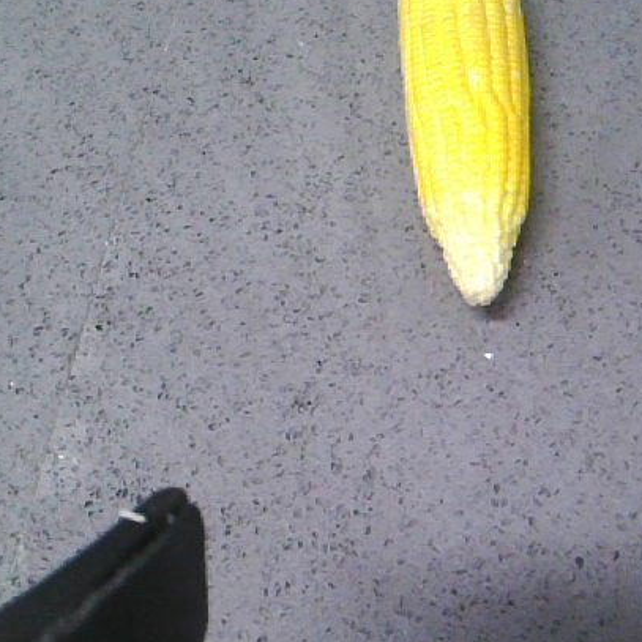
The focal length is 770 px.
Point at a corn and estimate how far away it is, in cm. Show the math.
Position in the image: (459, 11)
Edge pixels: (410, 137), (528, 128)
Size in the image = √((528 − 410)² + (137 − 128)²) = 118 px
Actual size ≈ 4.4 cm
Depth = focal length × actual size ÷ size in the image = 770 × 4.4 ÷ 118 = 28.7 cm
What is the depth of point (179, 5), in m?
0.38
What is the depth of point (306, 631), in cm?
23.0
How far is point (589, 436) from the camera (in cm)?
25.8
